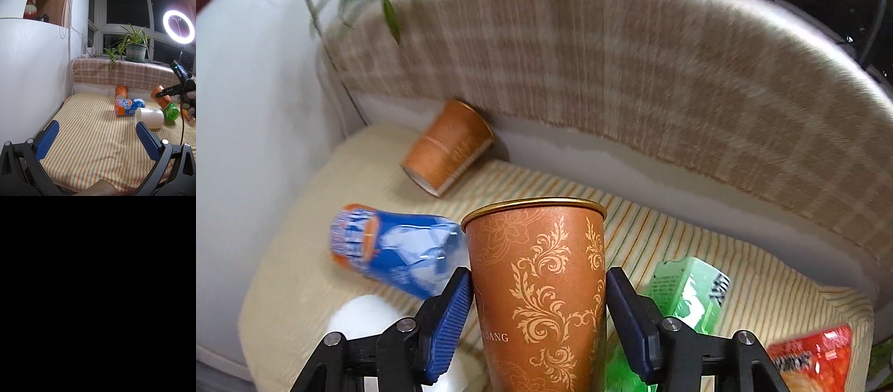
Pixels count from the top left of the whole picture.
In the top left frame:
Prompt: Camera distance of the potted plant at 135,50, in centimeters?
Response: 46.7 centimeters or so.

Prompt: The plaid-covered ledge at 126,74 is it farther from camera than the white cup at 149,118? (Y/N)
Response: Y

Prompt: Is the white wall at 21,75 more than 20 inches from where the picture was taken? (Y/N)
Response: N

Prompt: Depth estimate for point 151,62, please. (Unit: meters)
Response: About 0.998 meters from the camera.

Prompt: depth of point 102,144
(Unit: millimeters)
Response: That's 240 millimeters.

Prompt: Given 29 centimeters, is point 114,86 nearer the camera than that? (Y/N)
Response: N

